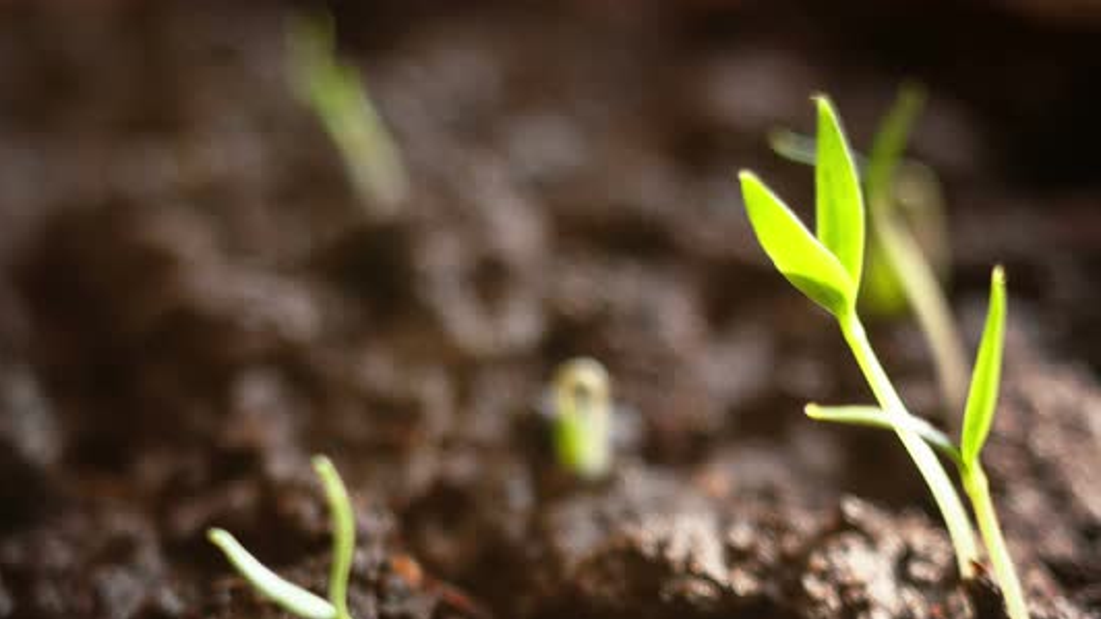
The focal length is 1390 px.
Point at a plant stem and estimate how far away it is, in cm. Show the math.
Location: (915, 448)
Edge pixels: (847, 315), (973, 574)
Size in pixels = √((973 - 847)² + (574 - 315)²) = 288 px
True size ≈ 2.3 cm
Distance from the camera = focal length · true size / size in pixels = 1390 · 2.3 / 288 = 11.1 cm
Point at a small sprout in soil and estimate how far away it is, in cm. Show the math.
Location: (841, 292)
Edge pixels: (816, 98), (969, 574)
Size in pixels = √((969 - 816)² + (574 - 98)²) = 500 px
True size ≈ 3.8 cm
Distance from the camera = focal length · true size / size in pixels = 1390 · 3.8 / 500 = 10.6 cm
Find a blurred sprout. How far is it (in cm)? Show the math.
Location: (346, 114)
Edge pixels: (296, 17), (396, 212)
Size in pixels = √((396 - 296)² + (212 - 17)²) = 219 px
True size ≈ 2.8 cm
Distance from the camera = focal length · true size / size in pixels = 1390 · 2.8 / 219 = 17.8 cm
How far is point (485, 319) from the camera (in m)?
0.160
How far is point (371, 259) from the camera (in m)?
0.169
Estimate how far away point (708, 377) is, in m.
0.154
